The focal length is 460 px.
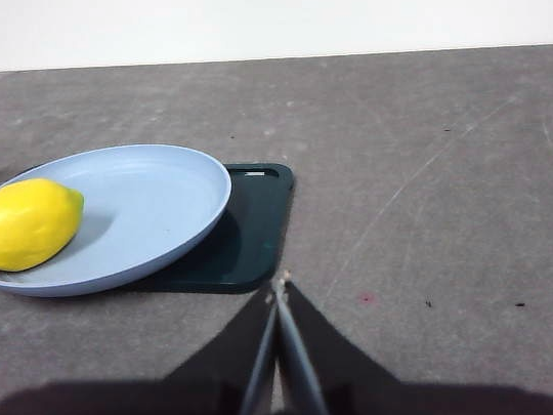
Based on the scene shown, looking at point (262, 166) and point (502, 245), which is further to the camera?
point (262, 166)

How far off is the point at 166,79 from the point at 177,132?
0.201 meters

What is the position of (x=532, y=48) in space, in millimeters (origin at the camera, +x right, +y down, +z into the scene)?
(371, -231, 671)

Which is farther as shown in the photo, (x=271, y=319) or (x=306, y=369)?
(x=271, y=319)

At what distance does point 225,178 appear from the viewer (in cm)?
36.8

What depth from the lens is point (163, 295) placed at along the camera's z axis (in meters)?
0.307

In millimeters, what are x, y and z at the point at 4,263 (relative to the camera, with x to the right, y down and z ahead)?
(-177, 37, 303)

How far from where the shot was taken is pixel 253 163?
434 mm

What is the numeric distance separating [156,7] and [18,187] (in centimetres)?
49.9

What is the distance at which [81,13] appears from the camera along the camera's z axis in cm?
73.9

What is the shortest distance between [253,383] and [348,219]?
0.283 metres

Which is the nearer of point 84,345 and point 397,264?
point 84,345

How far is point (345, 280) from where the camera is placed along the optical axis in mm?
304

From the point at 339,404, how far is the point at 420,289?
243mm

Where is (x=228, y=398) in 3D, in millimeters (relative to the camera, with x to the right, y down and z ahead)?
(-7, 27, 65)

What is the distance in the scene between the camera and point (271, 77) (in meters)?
0.661

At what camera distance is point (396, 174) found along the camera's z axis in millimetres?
411

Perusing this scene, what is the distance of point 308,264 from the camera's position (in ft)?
1.050

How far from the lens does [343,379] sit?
0.080 metres

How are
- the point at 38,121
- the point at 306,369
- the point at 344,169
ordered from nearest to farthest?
the point at 306,369
the point at 344,169
the point at 38,121

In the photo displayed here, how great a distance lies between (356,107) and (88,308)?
1.228 feet

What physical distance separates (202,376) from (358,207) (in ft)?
1.002

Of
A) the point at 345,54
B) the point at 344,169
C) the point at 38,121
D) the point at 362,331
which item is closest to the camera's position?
the point at 362,331
